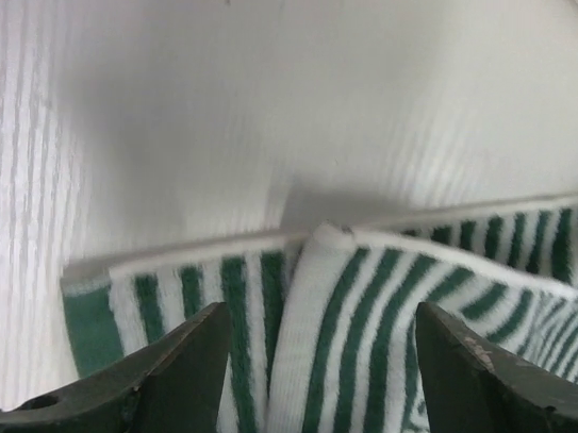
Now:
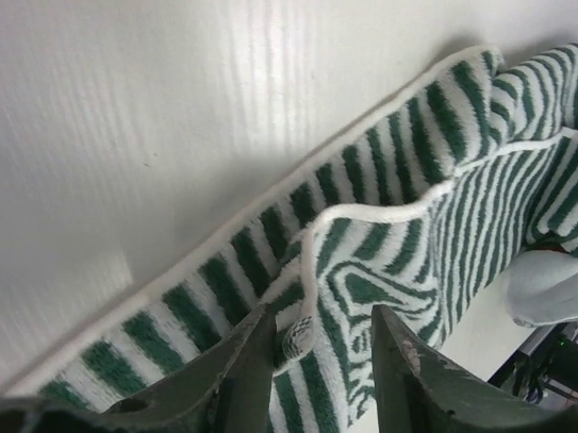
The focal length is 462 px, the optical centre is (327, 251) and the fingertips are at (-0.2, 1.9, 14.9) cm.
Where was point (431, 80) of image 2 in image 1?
out of view
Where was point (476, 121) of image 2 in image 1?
out of view
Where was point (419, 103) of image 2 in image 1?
[572, 216]
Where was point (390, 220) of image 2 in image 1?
[508, 283]
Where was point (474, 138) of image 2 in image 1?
out of view
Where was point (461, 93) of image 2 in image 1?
out of view
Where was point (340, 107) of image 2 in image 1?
[499, 184]
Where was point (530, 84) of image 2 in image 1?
out of view
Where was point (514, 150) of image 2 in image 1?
out of view
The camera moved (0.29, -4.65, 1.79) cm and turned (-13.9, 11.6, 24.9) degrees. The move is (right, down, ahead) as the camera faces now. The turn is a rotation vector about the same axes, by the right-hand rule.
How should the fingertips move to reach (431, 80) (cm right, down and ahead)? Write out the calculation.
Match in image 1: out of view, so can't triangulate
Depth: about 22.9 cm
Right of the camera = (x - centre x) * depth / focal length = (431 - 327) * 22.9 / 462 = 5.2 cm
Down from the camera = (y - centre y) * depth / focal length = (80 - 251) * 22.9 / 462 = -8.5 cm
Offset = (right, down, depth) - fingertips = (5.2, -8.5, 22.9) - (-0.2, 1.9, 14.9) = (5.4, -10.4, 8.0) cm
Between the fingers? no
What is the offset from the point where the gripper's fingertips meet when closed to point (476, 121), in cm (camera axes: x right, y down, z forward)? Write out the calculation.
Match in image 1: out of view, so can't triangulate
Depth: about 22.3 cm
Right of the camera = (x - centre x) * depth / focal length = (476 - 327) * 22.3 / 462 = 7.2 cm
Down from the camera = (y - centre y) * depth / focal length = (121 - 251) * 22.3 / 462 = -6.3 cm
Offset = (right, down, depth) - fingertips = (7.2, -6.3, 22.3) - (-0.2, 1.9, 14.9) = (7.4, -8.2, 7.4) cm
Between the fingers? no
